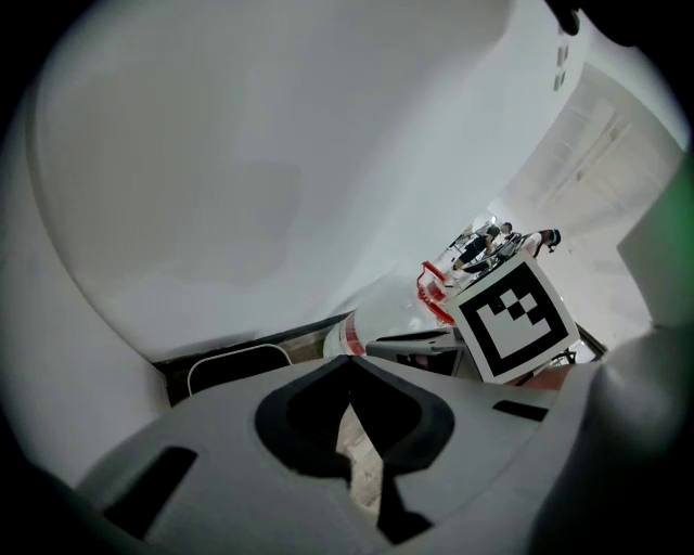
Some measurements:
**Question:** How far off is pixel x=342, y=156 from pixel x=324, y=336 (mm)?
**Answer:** Pixel x=324, y=336 and pixel x=342, y=156 are 694 millimetres apart.

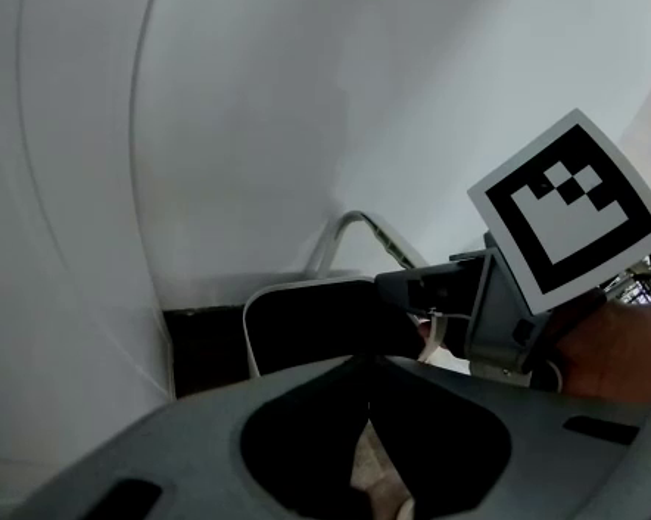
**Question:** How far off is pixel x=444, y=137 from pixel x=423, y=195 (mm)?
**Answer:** Pixel x=423, y=195 and pixel x=444, y=137 are 88 millimetres apart.

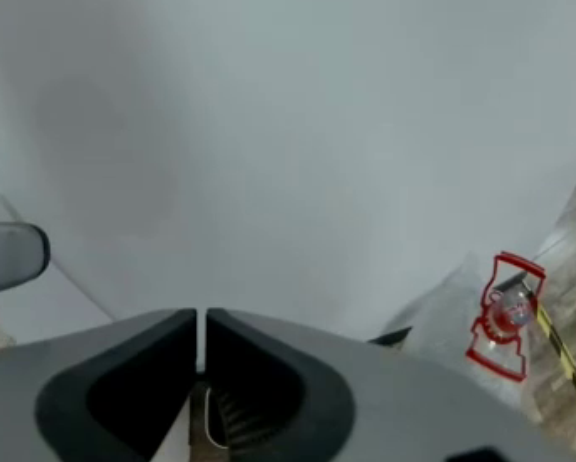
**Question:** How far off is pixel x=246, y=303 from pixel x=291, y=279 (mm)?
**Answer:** Pixel x=291, y=279 and pixel x=246, y=303 are 94 millimetres apart.

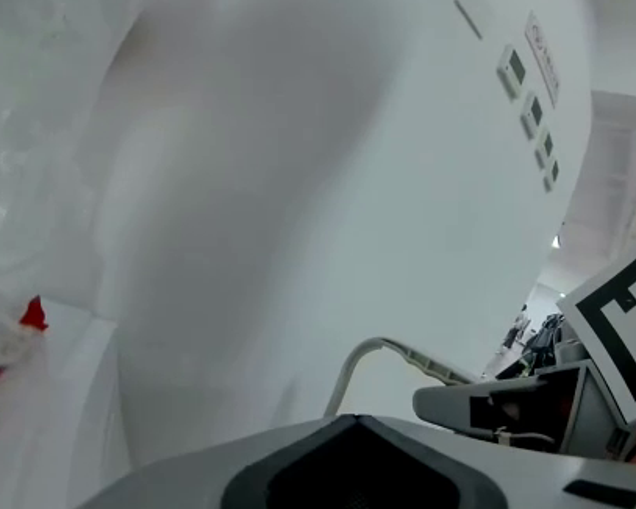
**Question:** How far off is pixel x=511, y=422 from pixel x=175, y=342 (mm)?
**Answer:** Pixel x=175, y=342 and pixel x=511, y=422 are 322 millimetres apart.

